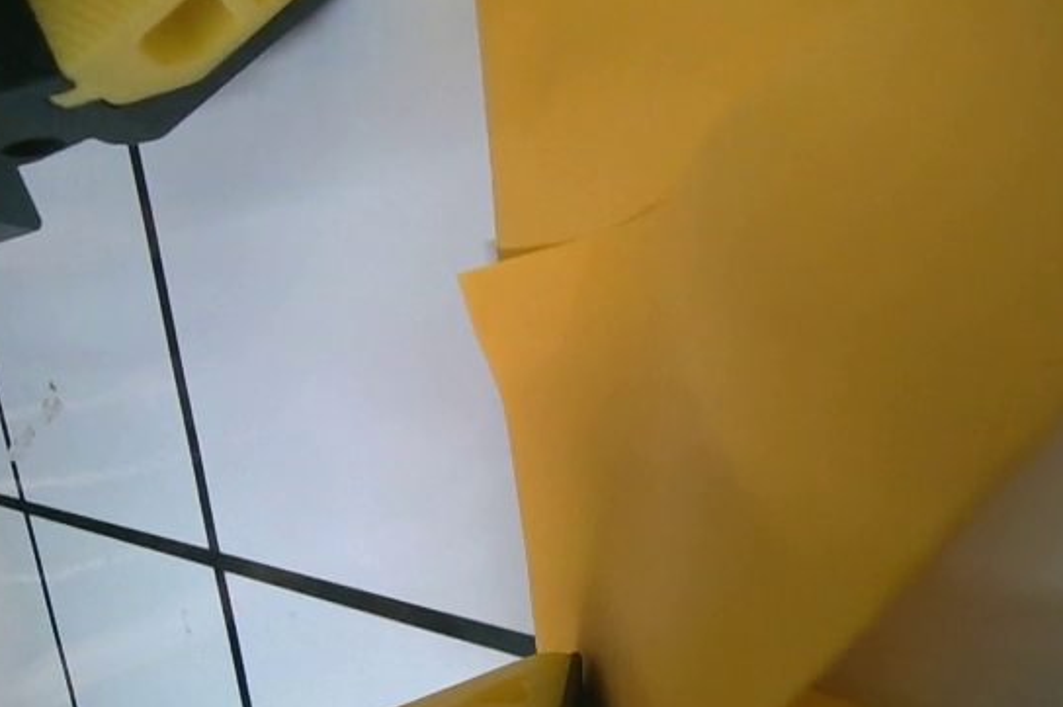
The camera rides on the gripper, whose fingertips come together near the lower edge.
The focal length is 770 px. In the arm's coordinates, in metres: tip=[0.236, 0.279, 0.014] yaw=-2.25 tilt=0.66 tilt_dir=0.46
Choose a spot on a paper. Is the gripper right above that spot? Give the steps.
Paper: at (774, 379)
Spot straight below the gripper: (614, 691)
Offset right in the picture ~ 0.020 m
Offset up in the picture ~ 0.041 m
Picture right, in the arm's axes = (cos(yaw), sin(yaw)) = (cos(-2.25), sin(-2.25)) = (-0.628, -0.778)
Picture up, in the arm's axes = (-sin(yaw), cos(yaw)) = (0.778, -0.628)
Move = offset right * picture right + offset up * picture up = 0.020 * (-0.628, -0.778) + 0.041 * (0.778, -0.628) = (0.019, -0.041) m
New position = tip + move = (0.236, 0.279) + (0.019, -0.041) = (0.255, 0.238) m
Distance to move = sqrt(0.019**2 + (-0.041)**2) = 0.045 m
Lined up (within 0.02 m)? 0.045 >= 0.02, so no
